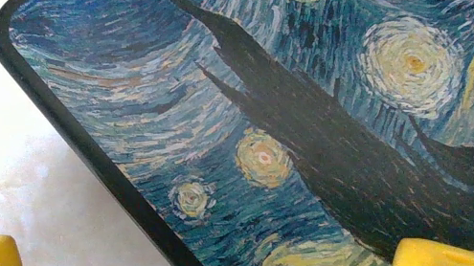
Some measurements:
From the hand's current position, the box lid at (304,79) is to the right.
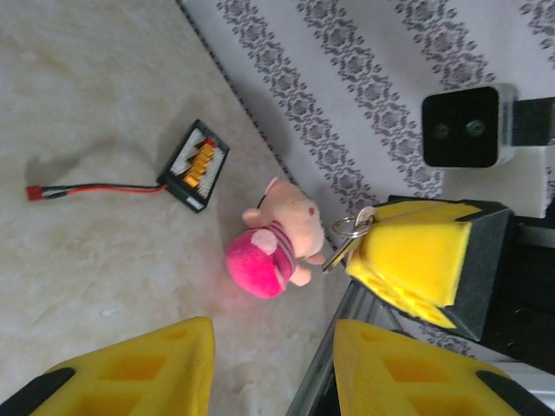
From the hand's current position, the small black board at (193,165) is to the left.
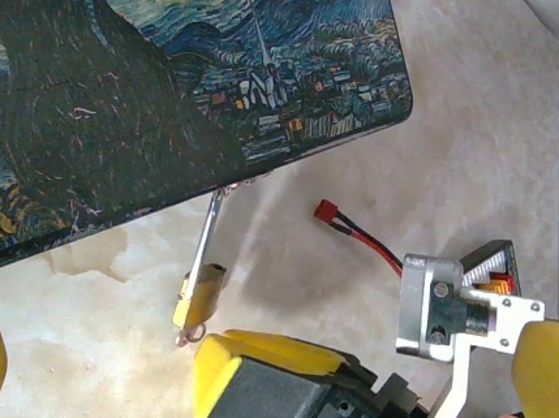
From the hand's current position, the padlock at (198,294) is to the left.
